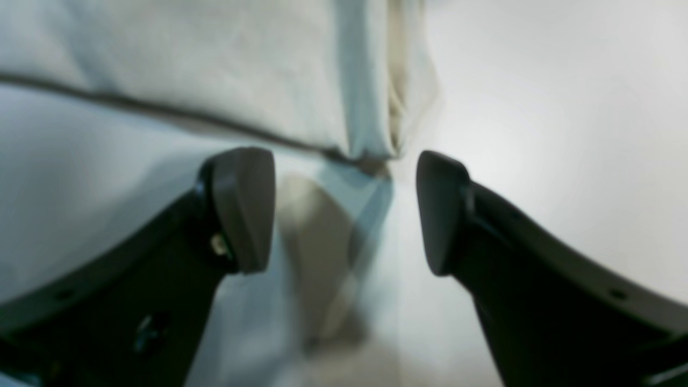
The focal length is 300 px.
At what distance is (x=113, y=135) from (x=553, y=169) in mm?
192

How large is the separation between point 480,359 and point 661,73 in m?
0.17

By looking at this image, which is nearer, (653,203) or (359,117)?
(359,117)

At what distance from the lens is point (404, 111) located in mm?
123

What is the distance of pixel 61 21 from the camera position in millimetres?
106

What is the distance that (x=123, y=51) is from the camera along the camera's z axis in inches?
3.88

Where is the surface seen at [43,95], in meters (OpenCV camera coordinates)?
(-0.116, -0.038, 0.112)

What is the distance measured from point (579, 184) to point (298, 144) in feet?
0.44

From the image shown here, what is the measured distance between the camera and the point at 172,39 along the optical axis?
0.332 ft

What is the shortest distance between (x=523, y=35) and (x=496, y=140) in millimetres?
49

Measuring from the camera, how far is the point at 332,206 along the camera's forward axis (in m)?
0.13

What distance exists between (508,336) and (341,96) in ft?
0.30

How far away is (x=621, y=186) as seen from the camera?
143mm

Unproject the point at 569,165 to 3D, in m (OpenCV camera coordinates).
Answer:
(0.107, -0.013, 0.140)

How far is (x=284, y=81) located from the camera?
0.11 meters

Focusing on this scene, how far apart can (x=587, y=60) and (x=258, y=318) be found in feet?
0.63

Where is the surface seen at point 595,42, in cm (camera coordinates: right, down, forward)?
(11.8, -7.1, 13.7)

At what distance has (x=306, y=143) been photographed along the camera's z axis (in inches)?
4.40

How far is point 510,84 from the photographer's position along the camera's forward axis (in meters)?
0.13
